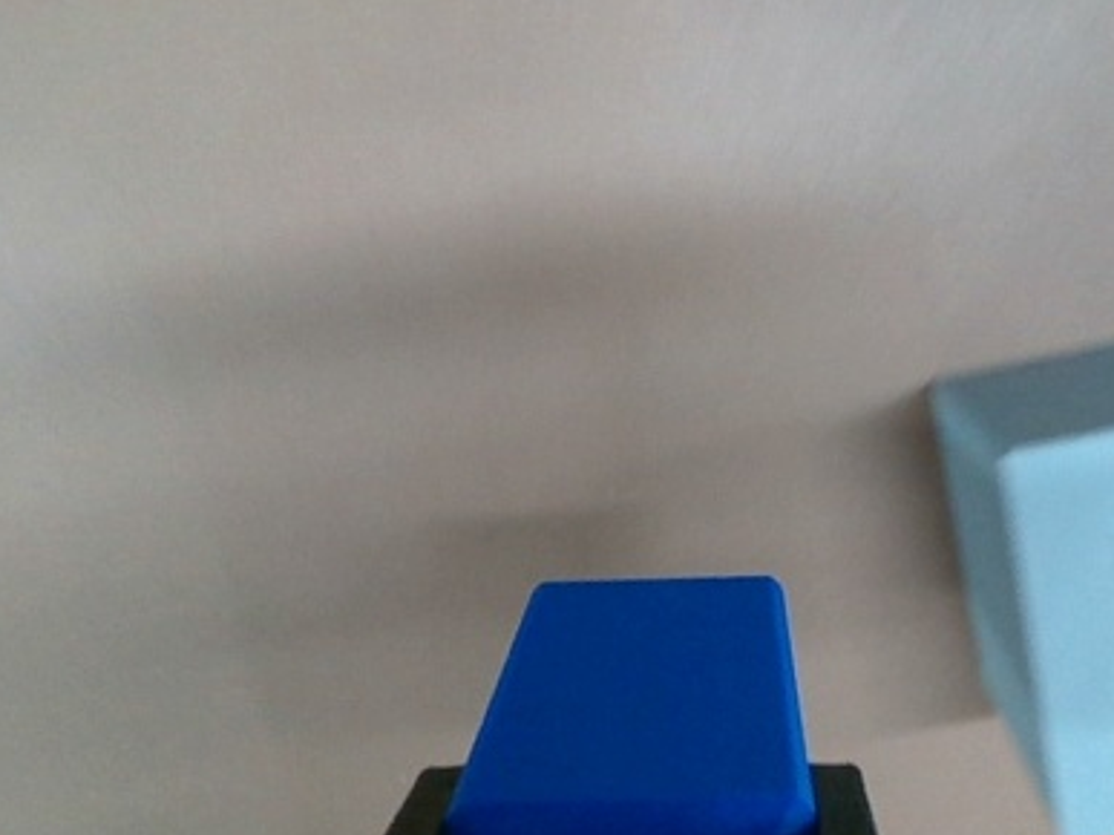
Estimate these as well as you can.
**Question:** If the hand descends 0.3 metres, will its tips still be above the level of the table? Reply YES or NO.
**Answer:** NO

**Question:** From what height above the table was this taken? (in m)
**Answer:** 0.291 metres

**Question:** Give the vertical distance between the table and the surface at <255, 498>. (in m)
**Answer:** 0.000 metres

